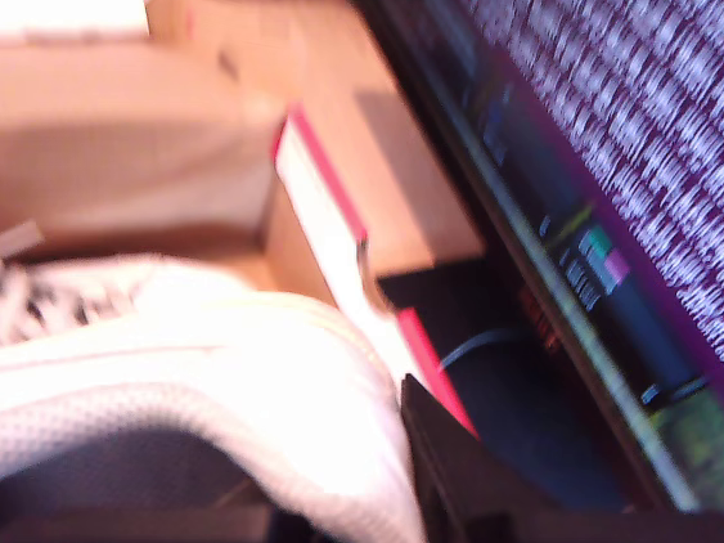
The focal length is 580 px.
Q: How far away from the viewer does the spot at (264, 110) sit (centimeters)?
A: around 28.9 cm
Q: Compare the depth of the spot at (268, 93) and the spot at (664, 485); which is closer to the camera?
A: the spot at (664, 485)
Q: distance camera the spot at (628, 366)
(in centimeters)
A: around 22.7 cm
